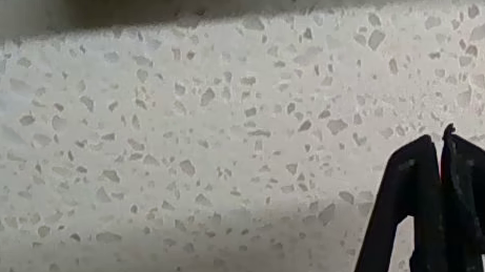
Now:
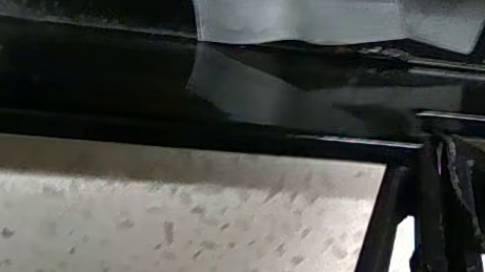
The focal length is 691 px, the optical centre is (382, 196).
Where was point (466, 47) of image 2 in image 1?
out of view
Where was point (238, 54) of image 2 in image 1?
out of view
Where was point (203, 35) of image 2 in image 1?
out of view
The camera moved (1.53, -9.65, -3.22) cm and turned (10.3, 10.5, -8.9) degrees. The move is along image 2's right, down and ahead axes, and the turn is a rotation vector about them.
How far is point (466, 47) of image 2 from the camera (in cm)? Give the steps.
Same point in image 1: out of view, so can't triangulate
Depth ≈ 14.8 cm
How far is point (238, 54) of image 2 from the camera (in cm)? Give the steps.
Same point in image 1: out of view, so can't triangulate
Depth ≈ 14.2 cm
